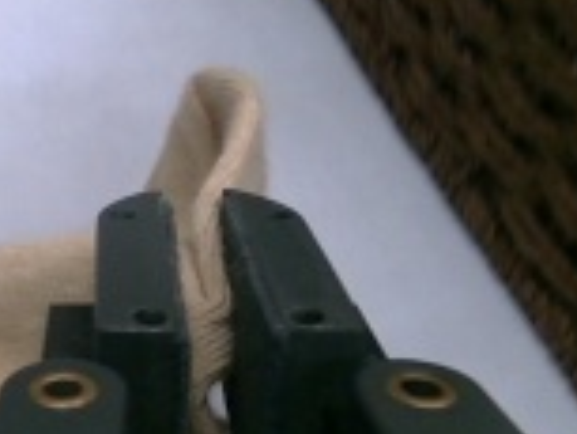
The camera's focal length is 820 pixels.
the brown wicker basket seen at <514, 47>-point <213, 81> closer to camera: Point <213, 81>
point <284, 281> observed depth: 0.089 metres
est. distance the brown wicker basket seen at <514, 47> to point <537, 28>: 0.007 metres
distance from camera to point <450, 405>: 0.074 metres
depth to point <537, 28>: 0.176 metres
